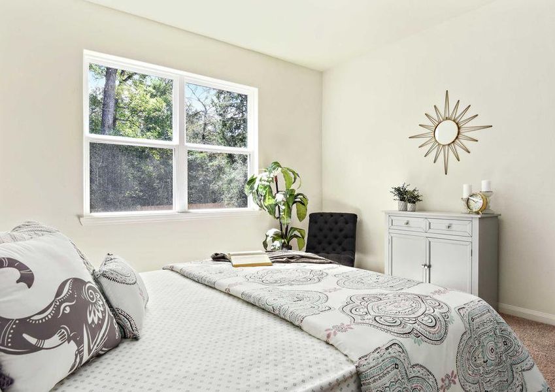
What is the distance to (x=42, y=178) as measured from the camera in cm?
287

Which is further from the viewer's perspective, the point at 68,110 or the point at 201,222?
the point at 201,222

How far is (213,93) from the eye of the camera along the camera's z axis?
13.0 feet

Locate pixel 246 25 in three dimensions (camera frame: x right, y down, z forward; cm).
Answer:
(-30, -167, 350)

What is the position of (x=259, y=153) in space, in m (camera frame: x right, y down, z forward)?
(-0.21, -0.49, 4.19)

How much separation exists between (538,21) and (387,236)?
2211 mm

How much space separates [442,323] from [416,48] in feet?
10.8

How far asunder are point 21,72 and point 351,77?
338 cm

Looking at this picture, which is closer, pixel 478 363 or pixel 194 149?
pixel 478 363

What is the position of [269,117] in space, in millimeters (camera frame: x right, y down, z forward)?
(-102, -942, 4281)

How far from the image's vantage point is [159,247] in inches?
137

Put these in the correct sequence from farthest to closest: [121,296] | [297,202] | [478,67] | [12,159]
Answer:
[297,202] → [478,67] → [12,159] → [121,296]

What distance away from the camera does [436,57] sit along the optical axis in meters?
3.60

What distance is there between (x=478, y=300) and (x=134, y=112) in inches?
124

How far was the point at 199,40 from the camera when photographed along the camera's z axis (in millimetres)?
3727

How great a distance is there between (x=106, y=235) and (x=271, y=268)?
70.5 inches

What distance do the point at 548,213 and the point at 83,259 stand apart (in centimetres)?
330

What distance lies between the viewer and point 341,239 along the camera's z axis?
13.6 ft

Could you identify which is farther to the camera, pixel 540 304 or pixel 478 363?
pixel 540 304

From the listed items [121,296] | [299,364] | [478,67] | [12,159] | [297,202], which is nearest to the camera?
[299,364]

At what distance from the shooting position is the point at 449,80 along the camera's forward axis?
350 centimetres

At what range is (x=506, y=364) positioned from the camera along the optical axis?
1407mm

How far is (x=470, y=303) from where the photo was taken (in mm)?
1496
